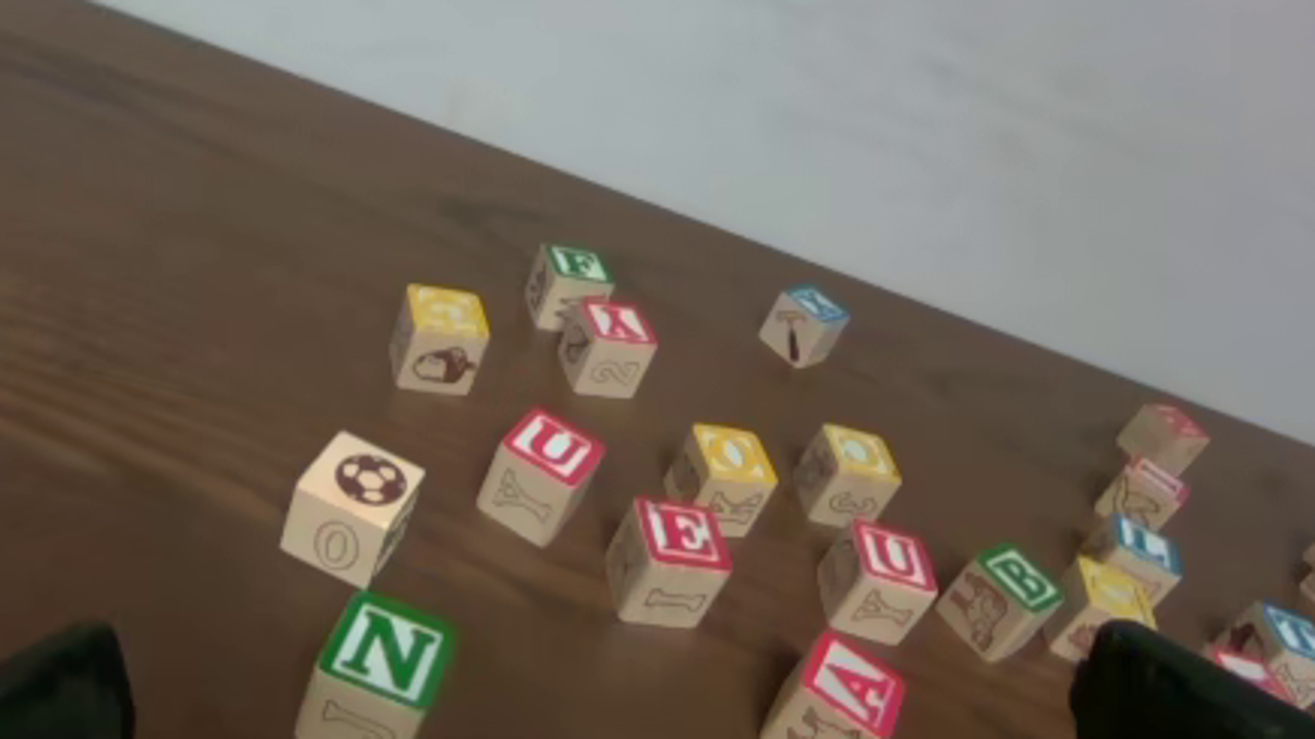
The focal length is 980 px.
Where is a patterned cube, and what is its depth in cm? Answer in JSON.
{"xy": [873, 574], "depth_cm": 35.0}
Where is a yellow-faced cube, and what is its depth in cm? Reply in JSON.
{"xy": [719, 481], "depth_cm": 36.6}
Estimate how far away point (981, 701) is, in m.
0.360
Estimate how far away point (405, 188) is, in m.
0.527
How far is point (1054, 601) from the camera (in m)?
0.373
